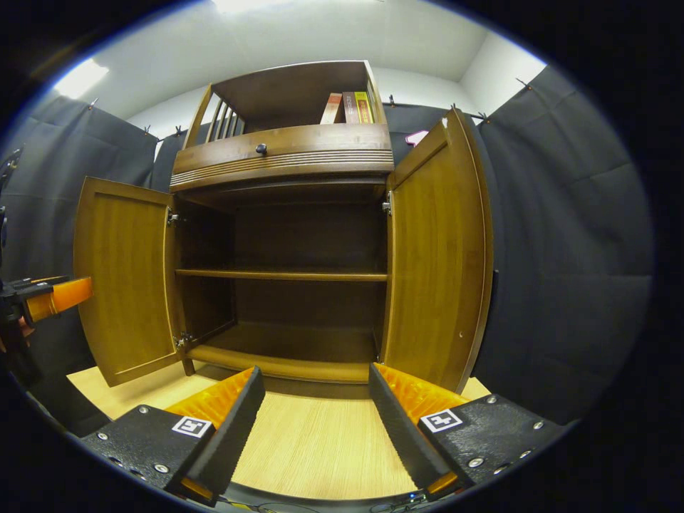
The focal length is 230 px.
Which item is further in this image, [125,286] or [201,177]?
[201,177]

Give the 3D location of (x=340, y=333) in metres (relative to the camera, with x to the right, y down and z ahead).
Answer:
(0.000, 0.326, 0.818)

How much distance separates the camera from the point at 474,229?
0.558ft

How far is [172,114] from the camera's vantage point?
98.1cm

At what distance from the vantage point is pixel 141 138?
0.879m

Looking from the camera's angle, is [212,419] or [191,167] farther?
[191,167]

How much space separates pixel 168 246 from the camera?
477mm

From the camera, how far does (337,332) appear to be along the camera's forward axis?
82.4 cm

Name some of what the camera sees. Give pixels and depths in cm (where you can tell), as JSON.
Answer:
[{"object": "empty inner shelf", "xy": [281, 273]}, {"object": "brown wooden shoe cabinet", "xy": [283, 152], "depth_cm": 46.2}]

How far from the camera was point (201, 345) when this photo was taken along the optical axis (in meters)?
0.572

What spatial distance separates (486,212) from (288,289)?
2.709 ft

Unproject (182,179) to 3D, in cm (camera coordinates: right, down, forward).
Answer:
(-41.4, -24.3, 46.8)

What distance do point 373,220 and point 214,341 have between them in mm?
758

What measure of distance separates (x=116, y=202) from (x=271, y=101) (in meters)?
0.790

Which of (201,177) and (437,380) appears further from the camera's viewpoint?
(201,177)

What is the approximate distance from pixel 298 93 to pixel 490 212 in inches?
36.94

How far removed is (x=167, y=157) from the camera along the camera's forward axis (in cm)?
99.8

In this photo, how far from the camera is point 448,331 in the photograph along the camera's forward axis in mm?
209
